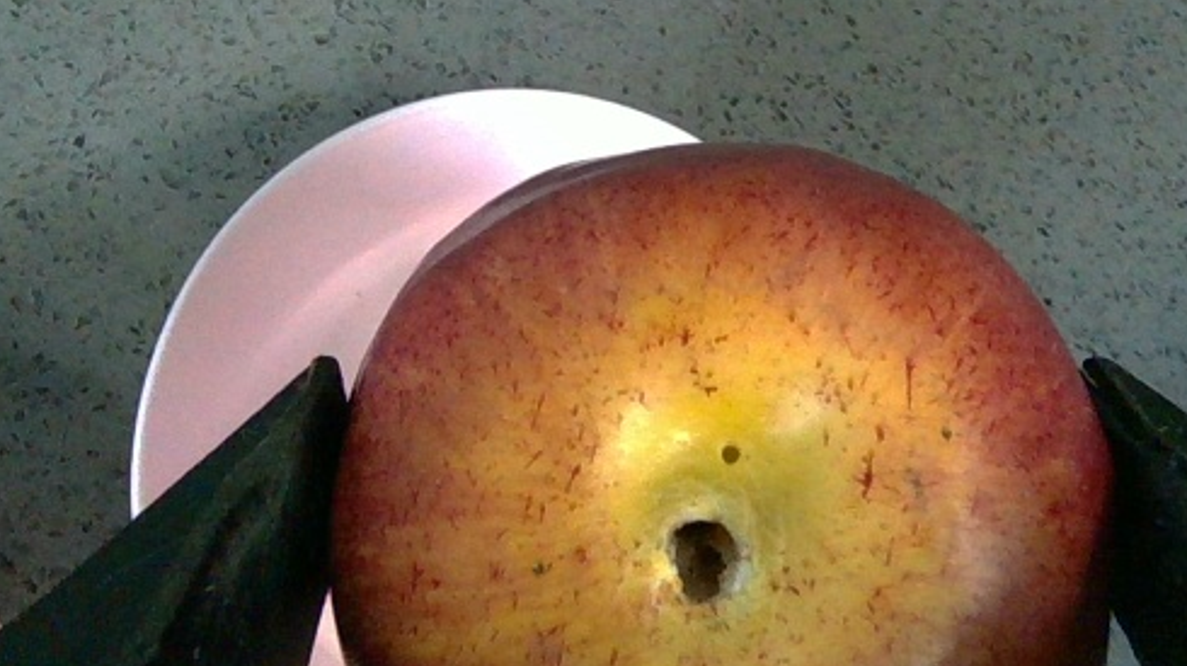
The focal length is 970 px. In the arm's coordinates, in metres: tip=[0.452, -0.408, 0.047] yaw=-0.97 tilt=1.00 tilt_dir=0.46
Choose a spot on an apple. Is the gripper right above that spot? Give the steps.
Apple: pixel (725, 463)
Going straight down, the gripper lands at: (694, 396)
Error right in the picture ≈ -0.007 m (measured parallel to the ground, though from here the point appears right of the landing spot)
Error up in the picture ≈ -0.011 m
Picture right, in the arm's axes = (cos(yaw), sin(yaw)) = (cos(-0.97), sin(-0.97)) = (0.565, -0.825)
Picture up, in the arm's axes = (-sin(yaw), cos(yaw)) = (0.825, 0.565)
Move = error right * picture right + error up * picture up = -0.007 * (0.565, -0.825) + (-0.011) * (0.825, 0.565) = (-0.013, 0.000) m
Target = tip + move = (0.452, -0.408) + (-0.013, 0.000) = (0.439, -0.408) m
Distance to move = sqrt((-0.013)^2 + 0.000^2) = 0.013 m
Lined up (within 0.02 m)? 0.013 < 0.02, so yes
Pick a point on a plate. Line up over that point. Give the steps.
Plate: pixel (301, 274)
Going straight down, the gripper lands at: (694, 396)
Error right in the picture ≈ -0.048 m
Error up in the picture ≈ 0.034 m
Picture right, in the arm's axes = (cos(yaw), sin(yaw)) = (cos(-0.97), sin(-0.97)) = (0.565, -0.825)
Picture up, in the arm's axes = (-sin(yaw), cos(yaw)) = (0.825, 0.565)
Move = error right * picture right + error up * picture up = -0.048 * (0.565, -0.825) + 0.034 * (0.825, 0.565) = (0.001, 0.059) m
Target = tip + move = (0.452, -0.408) + (0.001, 0.059) = (0.453, -0.349) m
Distance to move = sqrt(0.001^2 + 0.059^2) = 0.059 m
Lined up already (within 0.02 m)? 0.059 >= 0.02, so no
